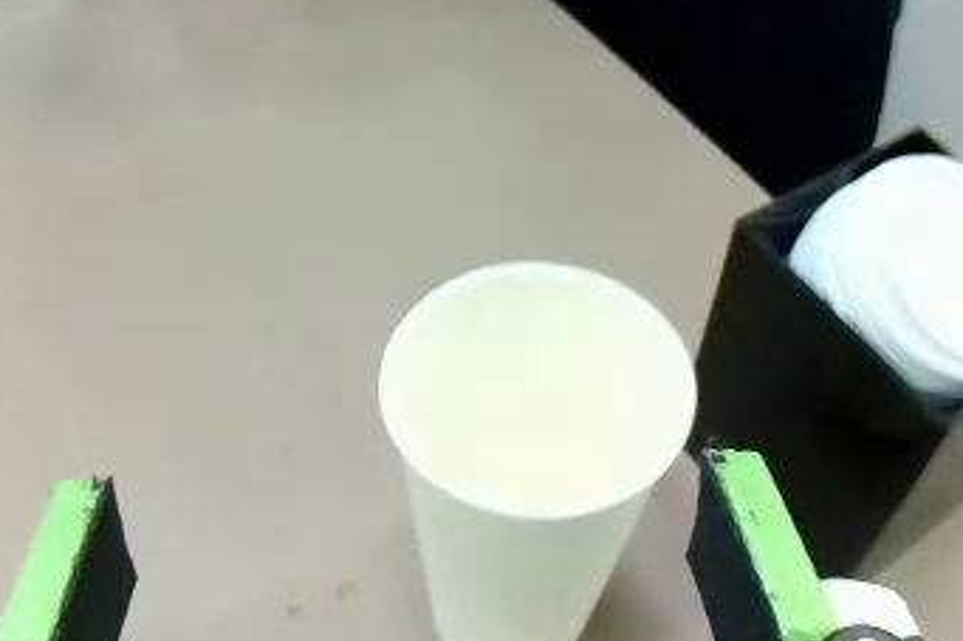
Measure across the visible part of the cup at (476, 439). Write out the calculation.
Actual span ≈ 8.2 cm
Opposite edges: (378, 387), (635, 525)
Span in pixels = √((635 - 378)² + (525 - 387)²) = 292 px
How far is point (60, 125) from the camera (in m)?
0.63
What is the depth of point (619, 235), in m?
0.54
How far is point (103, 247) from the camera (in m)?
0.56
